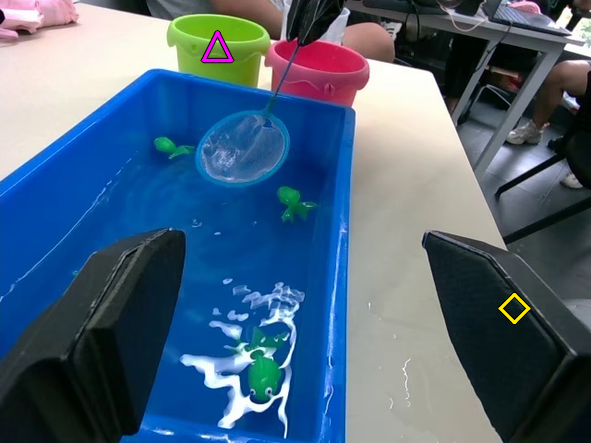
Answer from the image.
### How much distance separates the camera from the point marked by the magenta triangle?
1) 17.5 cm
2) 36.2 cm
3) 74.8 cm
2

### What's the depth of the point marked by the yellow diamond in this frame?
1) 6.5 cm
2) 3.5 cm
1

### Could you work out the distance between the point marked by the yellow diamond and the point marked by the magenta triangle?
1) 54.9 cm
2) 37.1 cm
2

